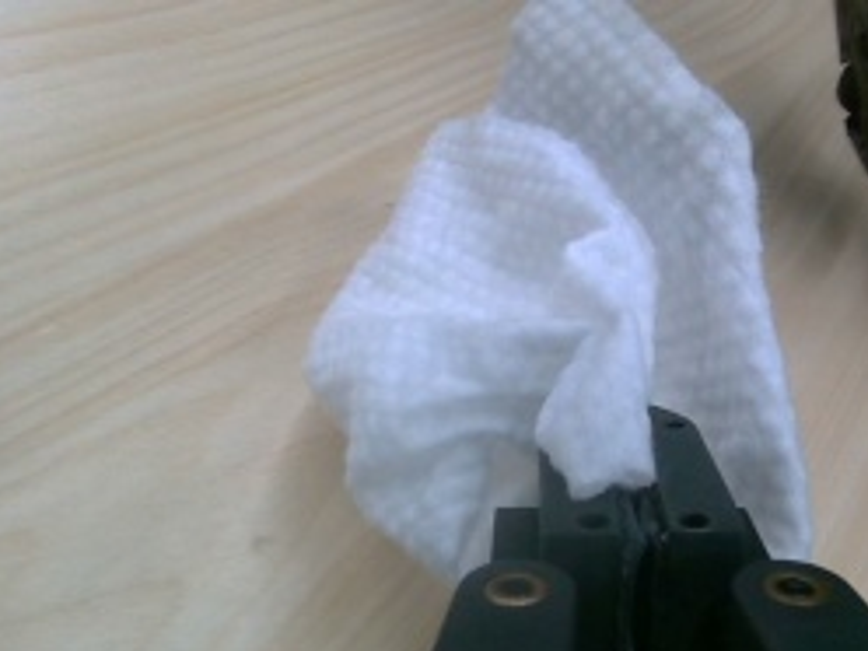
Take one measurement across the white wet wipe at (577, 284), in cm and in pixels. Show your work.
Actual size ≈ 6.8 cm
Endpoints: (340, 296), (760, 275)
Size in pixels = √((760 − 340)² + (296 − 275)²) = 421 px
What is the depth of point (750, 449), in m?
0.112
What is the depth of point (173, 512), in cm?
12.9
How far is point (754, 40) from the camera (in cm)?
31.8
